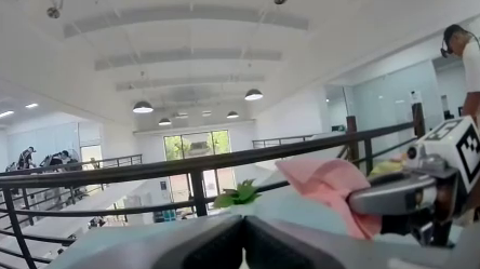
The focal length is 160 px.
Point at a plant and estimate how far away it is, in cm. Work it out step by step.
Pixel: (243, 194)
Edge pixels: (214, 206), (257, 188)
Size in pixels = sqrt((257 - 214)**2 + (206 - 188)**2) = 47 px
Physical size ~ 17.0 cm
Distance from the camera = focal length * physical size / size in pixels = 160 * 17.0 / 47 = 57.9 cm
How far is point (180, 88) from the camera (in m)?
5.955
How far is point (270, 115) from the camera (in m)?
6.682
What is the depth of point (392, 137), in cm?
372.1
